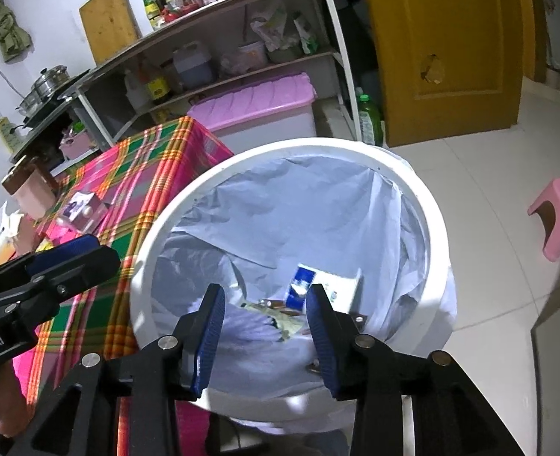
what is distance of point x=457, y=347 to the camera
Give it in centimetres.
Around 49.1 cm.
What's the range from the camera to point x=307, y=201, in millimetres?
Around 281 mm.
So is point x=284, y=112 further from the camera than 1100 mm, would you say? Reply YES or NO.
NO.
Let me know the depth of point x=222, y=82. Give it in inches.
Around 39.9 in.
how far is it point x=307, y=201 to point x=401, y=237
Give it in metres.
Around 0.113 m.
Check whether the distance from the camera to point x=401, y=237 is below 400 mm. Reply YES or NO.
YES.
